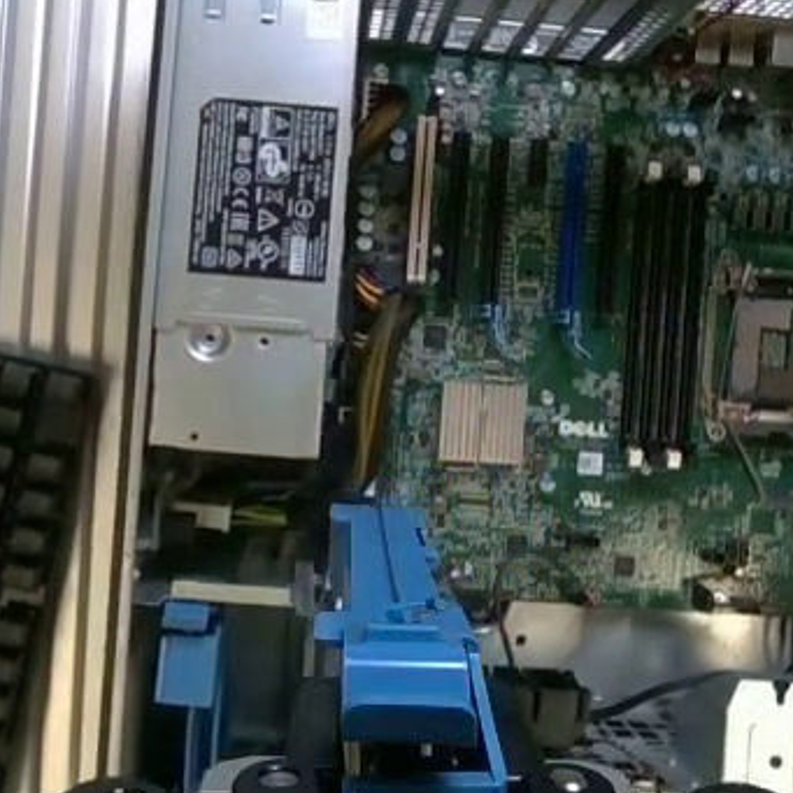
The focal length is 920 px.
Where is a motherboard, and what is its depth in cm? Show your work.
Position in the image: (666, 401)
Opposite edges: (649, 68), (649, 605)
Size in the image = 605 − 68 = 537 px
True size ≈ 28.9 cm
Distance = focal length × true size / size in the image = 920 × 28.9 / 537 = 49.5 cm
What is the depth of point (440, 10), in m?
0.432
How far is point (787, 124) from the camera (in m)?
0.492
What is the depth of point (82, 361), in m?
0.502
